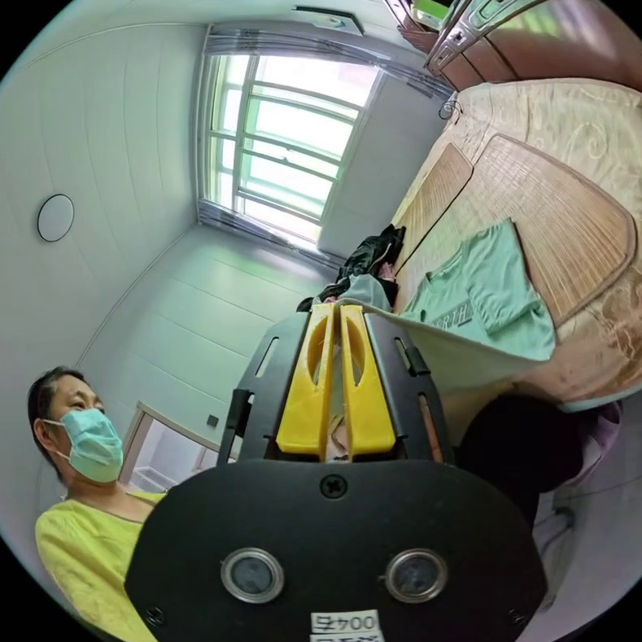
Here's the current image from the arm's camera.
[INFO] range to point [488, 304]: 42.3cm
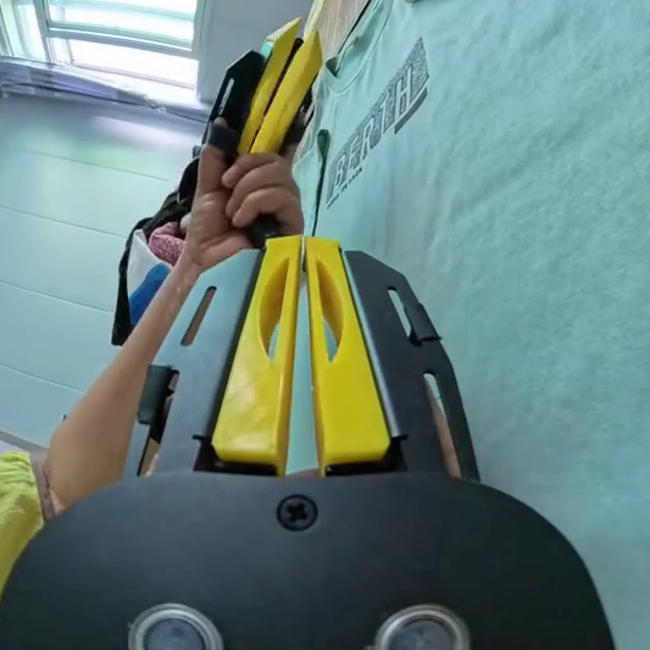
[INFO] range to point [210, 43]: 174.2cm
